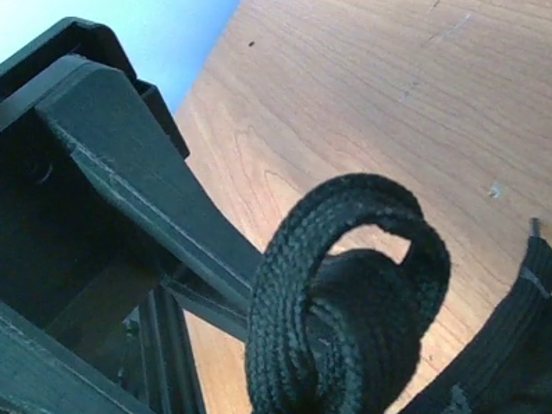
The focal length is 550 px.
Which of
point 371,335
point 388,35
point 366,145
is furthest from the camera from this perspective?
point 388,35

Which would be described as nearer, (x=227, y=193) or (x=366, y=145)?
(x=366, y=145)

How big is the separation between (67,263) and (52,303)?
11mm

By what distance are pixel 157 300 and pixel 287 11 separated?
26.8 centimetres

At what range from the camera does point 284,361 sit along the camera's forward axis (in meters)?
0.068

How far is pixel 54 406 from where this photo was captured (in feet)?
0.284

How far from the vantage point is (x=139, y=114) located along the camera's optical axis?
0.377 feet

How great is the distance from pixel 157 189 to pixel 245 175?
0.308 meters

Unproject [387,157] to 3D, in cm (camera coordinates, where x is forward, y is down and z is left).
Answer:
(27.8, -2.5, -5.7)

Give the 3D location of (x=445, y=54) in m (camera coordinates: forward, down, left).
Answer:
(0.270, -0.076, -0.085)

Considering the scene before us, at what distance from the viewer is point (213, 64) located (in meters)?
0.596

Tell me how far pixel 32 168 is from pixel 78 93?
2.0 cm

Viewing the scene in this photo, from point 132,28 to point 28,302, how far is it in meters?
0.556

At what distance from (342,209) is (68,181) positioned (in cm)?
8.6

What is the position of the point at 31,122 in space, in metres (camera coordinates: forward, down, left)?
(0.116, -0.018, 0.051)

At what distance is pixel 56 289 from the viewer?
0.441 feet

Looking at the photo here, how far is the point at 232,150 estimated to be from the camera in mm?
451

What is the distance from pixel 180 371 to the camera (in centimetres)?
38.4

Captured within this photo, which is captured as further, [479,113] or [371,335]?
[479,113]

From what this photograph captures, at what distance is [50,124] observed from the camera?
0.114 m

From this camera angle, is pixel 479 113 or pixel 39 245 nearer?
pixel 39 245

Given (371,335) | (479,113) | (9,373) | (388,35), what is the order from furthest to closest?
(388,35) > (479,113) > (9,373) > (371,335)

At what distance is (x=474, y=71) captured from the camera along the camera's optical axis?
9.76 inches
